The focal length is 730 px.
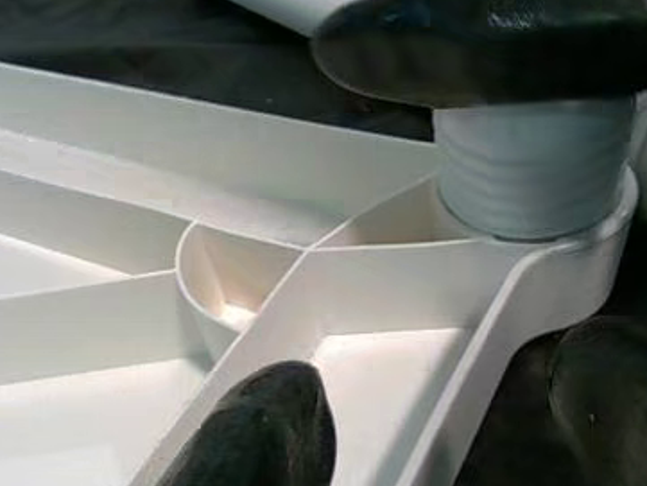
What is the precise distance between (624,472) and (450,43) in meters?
0.085

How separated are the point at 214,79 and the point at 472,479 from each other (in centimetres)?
21.5

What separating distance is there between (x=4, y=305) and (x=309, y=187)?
0.311ft

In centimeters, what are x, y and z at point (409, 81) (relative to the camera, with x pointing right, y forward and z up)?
(1.8, 14.7, 3.2)

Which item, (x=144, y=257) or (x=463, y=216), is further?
(x=144, y=257)

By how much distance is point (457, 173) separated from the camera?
0.566 feet

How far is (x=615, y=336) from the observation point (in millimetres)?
89

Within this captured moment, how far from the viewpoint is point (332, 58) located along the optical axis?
0.518 ft

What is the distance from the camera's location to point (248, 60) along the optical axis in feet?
1.077

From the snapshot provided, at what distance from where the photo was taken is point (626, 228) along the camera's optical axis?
0.601 feet

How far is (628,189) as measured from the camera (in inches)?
7.27

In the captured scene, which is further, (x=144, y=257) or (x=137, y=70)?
(x=137, y=70)

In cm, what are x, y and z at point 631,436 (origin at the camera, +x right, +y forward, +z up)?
(3.4, 7.6, -2.1)

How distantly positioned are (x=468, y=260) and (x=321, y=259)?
0.036m

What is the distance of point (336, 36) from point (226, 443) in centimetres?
10.3

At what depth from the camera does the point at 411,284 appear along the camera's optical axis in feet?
0.584

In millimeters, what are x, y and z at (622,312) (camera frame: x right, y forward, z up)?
(84, 197, -19)

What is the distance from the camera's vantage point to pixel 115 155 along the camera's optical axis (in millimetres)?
277

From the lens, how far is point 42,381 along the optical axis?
8.11 inches

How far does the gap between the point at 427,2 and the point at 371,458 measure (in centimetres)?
9.3

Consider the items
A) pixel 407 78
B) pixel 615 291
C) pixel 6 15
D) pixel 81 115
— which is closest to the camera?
pixel 407 78

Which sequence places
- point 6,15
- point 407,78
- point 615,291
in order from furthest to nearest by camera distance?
point 6,15, point 615,291, point 407,78

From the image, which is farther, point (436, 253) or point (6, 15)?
point (6, 15)
